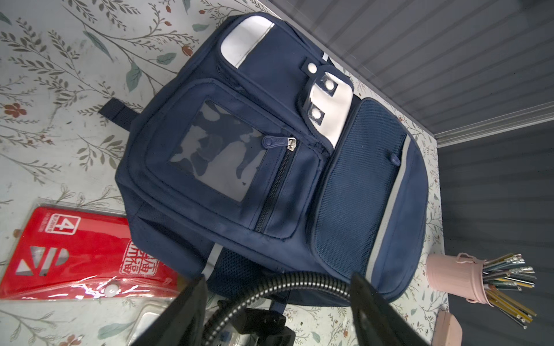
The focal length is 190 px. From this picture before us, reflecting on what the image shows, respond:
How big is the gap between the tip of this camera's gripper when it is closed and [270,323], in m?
0.146

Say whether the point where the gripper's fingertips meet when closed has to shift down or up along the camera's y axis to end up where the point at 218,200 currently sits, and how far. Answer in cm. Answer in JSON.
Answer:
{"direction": "up", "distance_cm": 2.6}

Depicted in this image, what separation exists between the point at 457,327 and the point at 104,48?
92.1cm

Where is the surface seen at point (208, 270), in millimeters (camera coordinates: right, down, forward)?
(-77, 102, 218)

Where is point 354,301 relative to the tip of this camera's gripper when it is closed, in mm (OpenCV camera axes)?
(35, 2, -8)

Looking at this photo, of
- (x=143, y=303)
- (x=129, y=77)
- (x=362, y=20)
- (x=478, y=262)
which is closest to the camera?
(x=143, y=303)

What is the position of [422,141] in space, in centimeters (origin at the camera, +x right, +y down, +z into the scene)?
(49.1, -10.1, 65.6)

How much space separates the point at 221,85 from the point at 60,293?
0.826ft

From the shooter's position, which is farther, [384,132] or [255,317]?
[384,132]

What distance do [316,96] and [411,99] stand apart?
1.745 feet

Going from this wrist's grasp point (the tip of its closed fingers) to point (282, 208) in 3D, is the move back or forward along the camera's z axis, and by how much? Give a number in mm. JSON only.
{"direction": "forward", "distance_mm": 109}

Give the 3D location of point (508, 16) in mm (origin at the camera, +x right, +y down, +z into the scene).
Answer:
(449, -284, 377)

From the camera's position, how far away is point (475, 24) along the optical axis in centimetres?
39.9

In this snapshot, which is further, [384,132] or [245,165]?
[384,132]

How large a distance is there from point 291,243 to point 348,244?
2.97 inches

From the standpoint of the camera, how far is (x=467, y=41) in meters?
0.430

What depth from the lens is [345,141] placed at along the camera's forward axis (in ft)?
0.828

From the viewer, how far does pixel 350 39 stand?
1.556ft

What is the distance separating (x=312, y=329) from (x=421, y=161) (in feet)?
1.048

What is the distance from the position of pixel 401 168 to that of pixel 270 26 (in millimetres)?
266

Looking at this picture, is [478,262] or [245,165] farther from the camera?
[478,262]

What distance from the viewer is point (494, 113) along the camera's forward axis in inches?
23.62

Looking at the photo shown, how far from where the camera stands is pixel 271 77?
0.242m

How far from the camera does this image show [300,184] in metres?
0.215

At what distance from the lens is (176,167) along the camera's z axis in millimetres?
183

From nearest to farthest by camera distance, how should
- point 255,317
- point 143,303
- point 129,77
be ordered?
point 255,317 → point 143,303 → point 129,77

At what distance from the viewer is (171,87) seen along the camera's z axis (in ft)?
0.704
